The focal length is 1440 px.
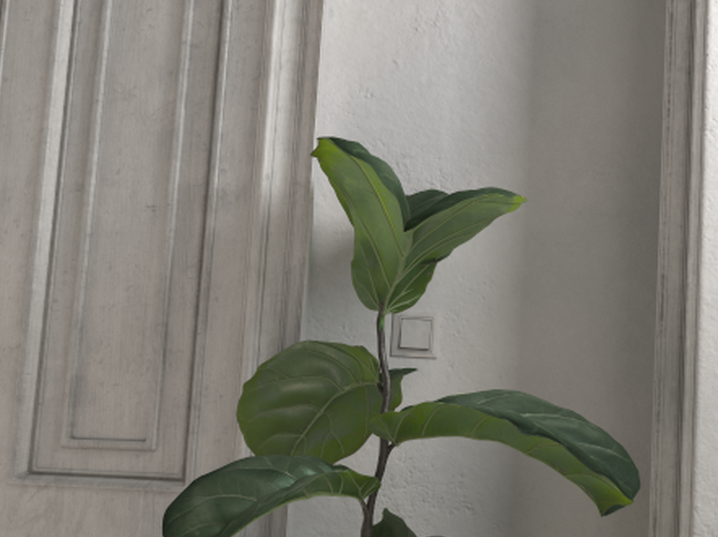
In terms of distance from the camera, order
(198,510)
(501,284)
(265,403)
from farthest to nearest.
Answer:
1. (501,284)
2. (265,403)
3. (198,510)

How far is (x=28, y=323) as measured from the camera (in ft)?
8.93

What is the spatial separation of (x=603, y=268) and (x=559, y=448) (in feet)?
1.94

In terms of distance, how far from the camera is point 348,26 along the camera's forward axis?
2593mm

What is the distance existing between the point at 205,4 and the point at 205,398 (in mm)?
729

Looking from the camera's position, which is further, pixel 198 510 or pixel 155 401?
pixel 155 401

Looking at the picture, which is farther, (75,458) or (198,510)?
(75,458)

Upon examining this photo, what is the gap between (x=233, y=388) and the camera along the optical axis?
8.27ft

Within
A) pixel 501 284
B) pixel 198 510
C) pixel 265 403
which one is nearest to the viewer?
pixel 198 510

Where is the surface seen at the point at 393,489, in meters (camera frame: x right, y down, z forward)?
(0.06, 0.38, 2.46)

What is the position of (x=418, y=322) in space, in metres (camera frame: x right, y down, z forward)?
(0.10, 0.09, 2.50)

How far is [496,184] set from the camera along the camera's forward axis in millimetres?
2537

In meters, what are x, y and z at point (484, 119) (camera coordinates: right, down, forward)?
(0.22, -0.27, 2.56)

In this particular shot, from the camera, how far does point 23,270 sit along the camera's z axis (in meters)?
2.75

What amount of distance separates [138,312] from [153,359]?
0.10 meters

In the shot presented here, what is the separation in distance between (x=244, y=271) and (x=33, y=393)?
0.48m

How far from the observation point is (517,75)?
101 inches

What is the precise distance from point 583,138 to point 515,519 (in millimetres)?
683

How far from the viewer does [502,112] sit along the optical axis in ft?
8.39

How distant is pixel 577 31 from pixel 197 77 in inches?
27.4

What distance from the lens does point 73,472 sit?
265cm

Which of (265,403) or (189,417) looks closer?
(265,403)

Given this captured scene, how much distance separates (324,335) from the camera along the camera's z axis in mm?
2511
